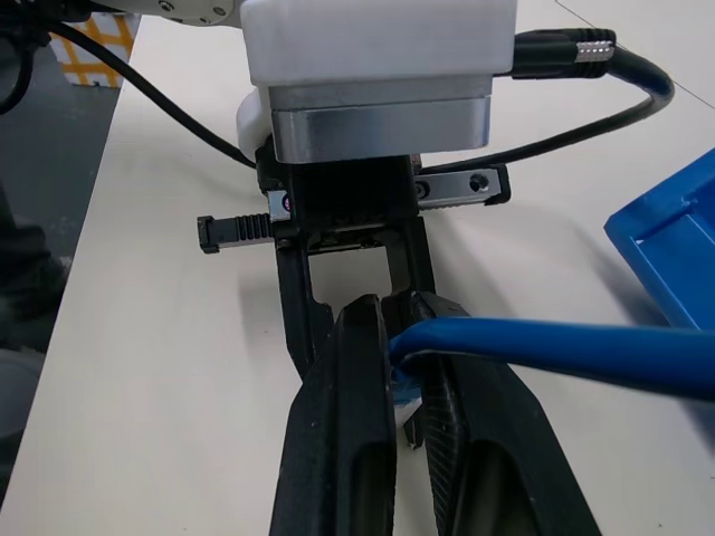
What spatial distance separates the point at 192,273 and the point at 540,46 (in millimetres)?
162

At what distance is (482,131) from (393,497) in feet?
0.218

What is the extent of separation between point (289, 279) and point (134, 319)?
8.7 cm

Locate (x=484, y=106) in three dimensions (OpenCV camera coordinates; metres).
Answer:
(0.025, -0.031, 0.083)

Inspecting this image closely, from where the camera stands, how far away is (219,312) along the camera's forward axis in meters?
0.185

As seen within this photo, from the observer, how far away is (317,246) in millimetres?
152

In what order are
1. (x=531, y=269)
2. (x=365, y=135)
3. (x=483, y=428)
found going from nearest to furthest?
(x=483, y=428), (x=365, y=135), (x=531, y=269)

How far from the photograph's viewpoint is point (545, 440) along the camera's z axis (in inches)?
2.40

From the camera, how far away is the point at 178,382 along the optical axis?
0.542 feet

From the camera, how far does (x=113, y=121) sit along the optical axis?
26.9 centimetres

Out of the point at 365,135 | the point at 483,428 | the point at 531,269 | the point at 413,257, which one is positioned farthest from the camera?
the point at 531,269

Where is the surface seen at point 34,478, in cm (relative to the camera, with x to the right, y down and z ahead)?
(-10.4, 6.9, 14.3)

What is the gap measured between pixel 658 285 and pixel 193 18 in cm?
20.8

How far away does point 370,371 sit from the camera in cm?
6.8

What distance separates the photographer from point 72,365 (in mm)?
169

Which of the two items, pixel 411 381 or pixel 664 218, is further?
pixel 664 218

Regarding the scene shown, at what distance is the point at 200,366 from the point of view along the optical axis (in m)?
0.169

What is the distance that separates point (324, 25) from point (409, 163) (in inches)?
2.54

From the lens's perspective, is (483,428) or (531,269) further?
(531,269)

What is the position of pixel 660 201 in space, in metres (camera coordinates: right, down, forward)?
(0.114, -0.025, 0.161)

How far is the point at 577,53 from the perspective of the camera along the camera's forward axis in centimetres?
9.2

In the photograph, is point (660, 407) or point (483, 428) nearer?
point (483, 428)

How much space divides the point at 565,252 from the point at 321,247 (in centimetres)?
12.3
